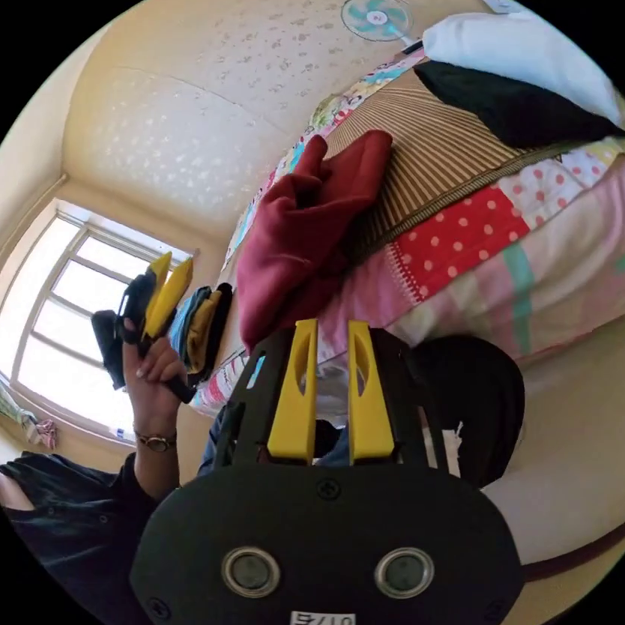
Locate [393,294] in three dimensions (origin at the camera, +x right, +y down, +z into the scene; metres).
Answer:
(0.097, -0.022, 0.244)

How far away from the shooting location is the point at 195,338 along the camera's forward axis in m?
0.829

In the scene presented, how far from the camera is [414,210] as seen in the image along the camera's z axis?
0.734ft

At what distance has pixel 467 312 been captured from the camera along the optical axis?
0.651ft

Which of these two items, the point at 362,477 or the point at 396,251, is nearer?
the point at 362,477

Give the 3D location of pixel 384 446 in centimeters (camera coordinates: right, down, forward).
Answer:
(2.3, 4.3, 5.7)

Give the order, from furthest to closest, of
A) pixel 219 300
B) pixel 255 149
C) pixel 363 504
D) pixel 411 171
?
pixel 255 149
pixel 219 300
pixel 411 171
pixel 363 504

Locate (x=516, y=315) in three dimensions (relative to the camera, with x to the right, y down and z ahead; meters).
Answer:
(0.235, -0.001, 0.172)

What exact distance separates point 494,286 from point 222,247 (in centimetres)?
303.5

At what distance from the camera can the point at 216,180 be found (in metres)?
2.049

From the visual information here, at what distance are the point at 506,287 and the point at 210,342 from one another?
3.262ft

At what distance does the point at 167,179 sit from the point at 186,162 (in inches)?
13.92

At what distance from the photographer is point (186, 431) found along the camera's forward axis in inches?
68.52

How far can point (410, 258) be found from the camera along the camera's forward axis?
223 mm

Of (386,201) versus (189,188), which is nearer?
(386,201)

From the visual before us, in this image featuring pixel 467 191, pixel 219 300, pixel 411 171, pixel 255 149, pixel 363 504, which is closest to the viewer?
pixel 363 504

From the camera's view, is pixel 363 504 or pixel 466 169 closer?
pixel 363 504

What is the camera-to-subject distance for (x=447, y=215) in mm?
194

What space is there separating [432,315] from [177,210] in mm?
3154

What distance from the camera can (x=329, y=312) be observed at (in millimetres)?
318

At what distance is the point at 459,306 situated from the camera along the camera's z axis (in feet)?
0.650

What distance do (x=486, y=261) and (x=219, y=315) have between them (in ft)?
3.243

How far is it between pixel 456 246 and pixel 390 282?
0.089 meters
